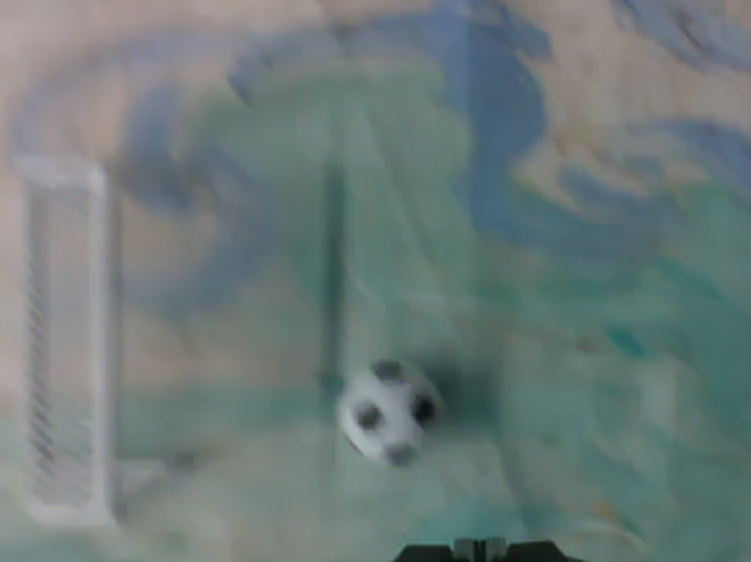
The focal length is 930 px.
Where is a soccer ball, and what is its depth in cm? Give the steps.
Position in the image: (391, 404)
Edge pixels: (364, 453), (411, 367)
Size in the image = √((411 - 364)² + (453 - 367)²) = 98 px
True size ≈ 3.3 cm
Depth = focal length × true size / size in the image = 930 × 3.3 / 98 = 31.3 cm
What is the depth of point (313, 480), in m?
0.335
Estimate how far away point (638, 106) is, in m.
0.320
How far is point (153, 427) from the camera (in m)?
0.335
